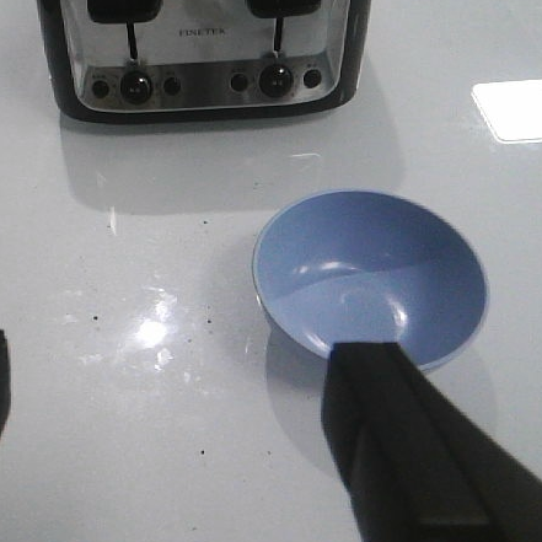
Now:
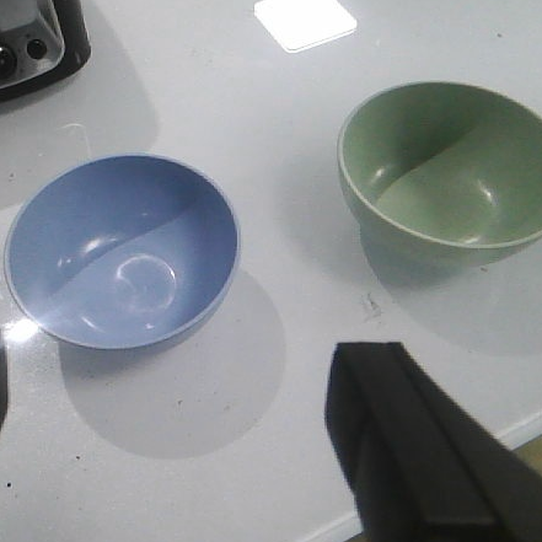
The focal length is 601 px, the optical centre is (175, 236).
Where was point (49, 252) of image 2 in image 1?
[285, 261]
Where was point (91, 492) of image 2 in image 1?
[275, 488]
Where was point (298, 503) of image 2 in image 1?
out of view
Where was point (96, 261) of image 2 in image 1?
[326, 281]
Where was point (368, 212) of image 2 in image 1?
out of view
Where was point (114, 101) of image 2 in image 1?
[366, 142]
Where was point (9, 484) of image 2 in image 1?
[202, 452]
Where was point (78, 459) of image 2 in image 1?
[268, 454]
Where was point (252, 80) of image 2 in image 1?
[514, 157]
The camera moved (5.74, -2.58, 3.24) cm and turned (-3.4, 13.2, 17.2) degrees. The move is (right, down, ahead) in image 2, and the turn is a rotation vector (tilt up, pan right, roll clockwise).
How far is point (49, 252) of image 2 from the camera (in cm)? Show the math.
In image 1: (285, 261)
Lens distortion: small
Without the rotation = (285, 261) rotated by (3.4, -13.2, -17.2) degrees = (144, 213)
Parallax in x = 144 - 49 = 95 px
Pixels from centre = 144 - 175 = -31 px
Depth = (focal length × move right - pixels from centre × move ahead) / parallax = (601 × 5.74 - (-31) × 3.24) / 95 = (3449.74 - (-100.44)) / 95 = 3550.18 / 95 = 37.4 cm
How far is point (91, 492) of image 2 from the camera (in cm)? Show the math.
In image 1: (275, 488)
Lens distortion: small
Without the rotation = (275, 488) rotated by (3.4, -13.2, -17.2) degrees = (199, 423)
Parallax in x = 199 - 91 = 108 px
Pixels from centre = 199 - 175 = 24 px
Depth = (focal length × move right - pixels from centre × move ahead) / parallax = (601 × 5.74 - 24 × 3.24) / 108 = (3449.74 - 77.76) / 108 = 3371.98 / 108 = 31.2 cm
